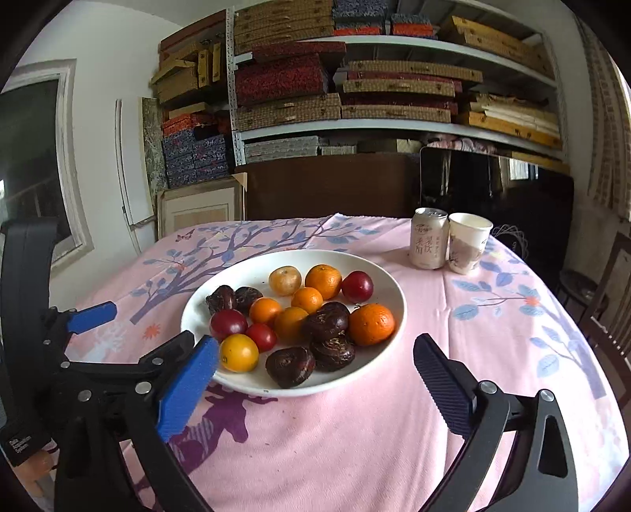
Taking depth into account, the yellow fruit seen at (239,353) and the white paper cup seen at (468,242) are 33.2 centimetres apart.
The distance from point (283,408) to point (219,111) is 194.2 centimetres.
Comparing how far the white paper cup seen at (468,242) and the yellow fruit seen at (239,353) are from the camera, the nearer is the yellow fruit.
The distance between the lens and the pale drink can seen at (429,238) is 34.1 centimetres.
